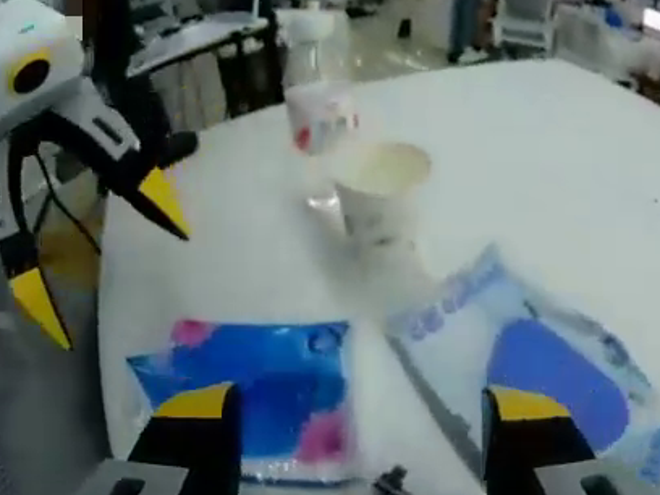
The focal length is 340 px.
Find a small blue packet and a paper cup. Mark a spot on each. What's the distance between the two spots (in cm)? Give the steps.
Small blue packet: at (283, 368), depth ≈ 18.6 cm
Paper cup: at (377, 175), depth ≈ 21.9 cm
Difference in the image plane ≈ 12.9 cm
Depth difference = 21.9 − 18.6 = 3.3 cm
Distance = √(difference in the image plane² + depth difference²) = √(12.9² + 3.3²) = 13.3 cm
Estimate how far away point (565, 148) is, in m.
0.399
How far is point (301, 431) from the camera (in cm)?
16.3
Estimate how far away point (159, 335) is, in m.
0.224
